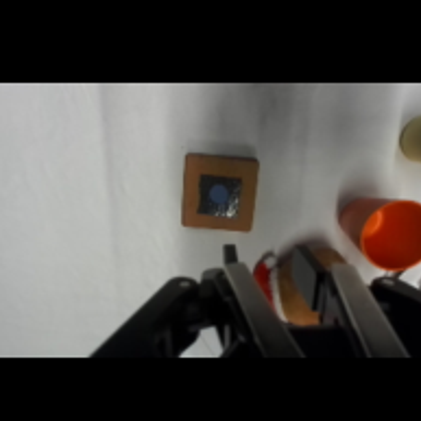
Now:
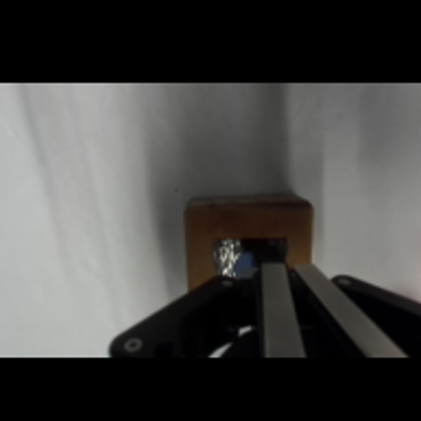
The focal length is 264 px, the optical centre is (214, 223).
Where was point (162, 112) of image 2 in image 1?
[179, 100]
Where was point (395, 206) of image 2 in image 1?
[317, 174]
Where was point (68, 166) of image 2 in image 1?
[120, 127]
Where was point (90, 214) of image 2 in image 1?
[129, 158]
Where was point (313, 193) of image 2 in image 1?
[265, 160]
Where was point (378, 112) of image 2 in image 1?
[308, 114]
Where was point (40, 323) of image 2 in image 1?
[88, 225]
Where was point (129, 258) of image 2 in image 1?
[149, 189]
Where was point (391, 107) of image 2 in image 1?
[316, 112]
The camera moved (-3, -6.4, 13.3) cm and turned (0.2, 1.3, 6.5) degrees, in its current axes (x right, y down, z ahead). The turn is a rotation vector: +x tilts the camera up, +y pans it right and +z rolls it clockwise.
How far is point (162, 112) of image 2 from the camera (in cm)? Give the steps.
Same point in image 1: (179, 100)
Lens distortion: small
With the camera's turn undone = (179, 100) rotated by (-0.2, -1.3, -6.5) degrees = (159, 106)
Disparity in y = 106 - 112 = -6 px, too small to triangulate
Depth ≈ 19.4 cm
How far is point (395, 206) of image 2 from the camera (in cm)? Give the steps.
Same point in image 1: (317, 174)
Lens distortion: small
With the camera's turn undone = (317, 174) rotated by (-0.2, -1.3, -6.5) degrees = (304, 164)
Disparity in x = 304 - 395 = -91 px
Pixels from centre = 304 - 214 = 90 px
Depth = (focal length × move right - pixels from centre × move ahead) / disparity = (264 × (-3) - 90 × 13.3) / (-91) = (-792 - 1197) / (-91) = -1989 / (-91) = 21.9 cm
